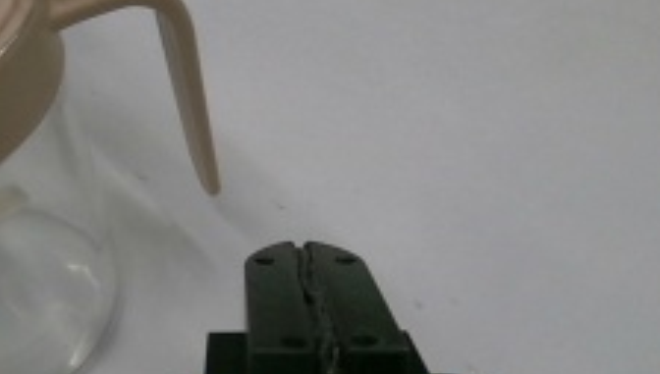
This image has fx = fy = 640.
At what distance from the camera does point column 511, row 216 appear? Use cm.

Point column 511, row 216 has a depth from the camera of 20.9 centimeters.

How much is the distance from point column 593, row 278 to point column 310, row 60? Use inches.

The direct distance between point column 593, row 278 and point column 310, row 60 works out to 5.0 inches.

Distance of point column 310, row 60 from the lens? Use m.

Point column 310, row 60 appears at a camera distance of 0.256 meters.

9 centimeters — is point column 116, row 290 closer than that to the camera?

No

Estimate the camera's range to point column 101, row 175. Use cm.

The estimated depth of point column 101, row 175 from the camera is 20.6 centimeters.

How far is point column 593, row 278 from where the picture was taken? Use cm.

From the viewpoint of this photo, point column 593, row 278 is 19.5 centimeters away.

